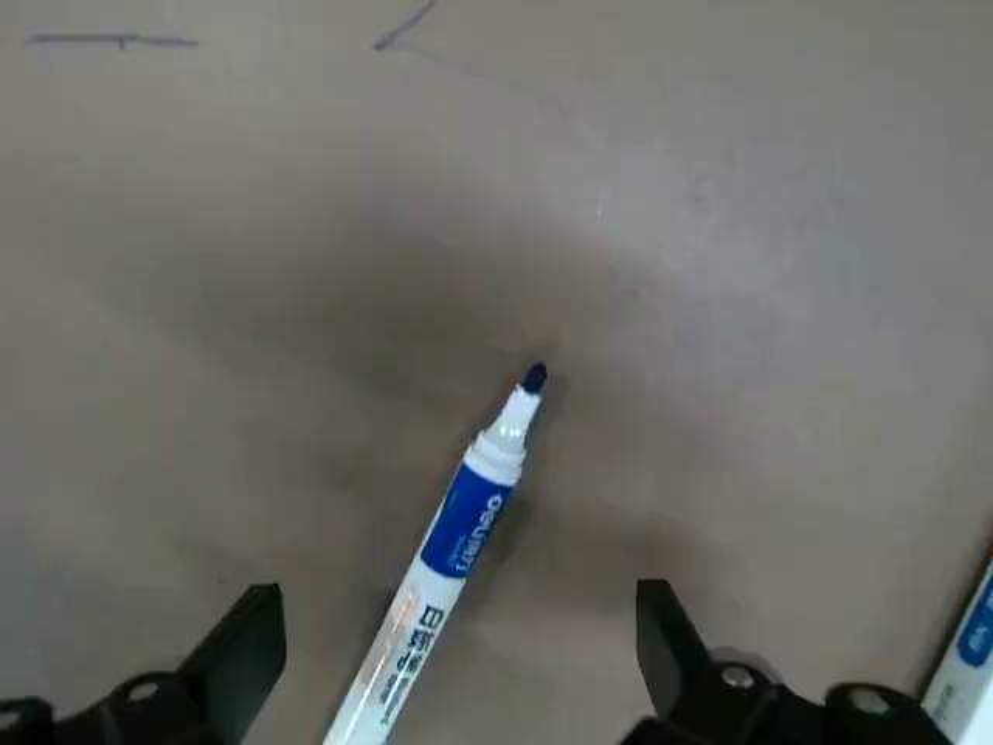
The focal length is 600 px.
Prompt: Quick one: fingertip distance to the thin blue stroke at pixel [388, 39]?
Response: Distance from the claw tips to the thin blue stroke at pixel [388, 39] is estimated at 14 centimetres.

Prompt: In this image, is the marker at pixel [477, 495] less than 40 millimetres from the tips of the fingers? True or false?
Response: True.

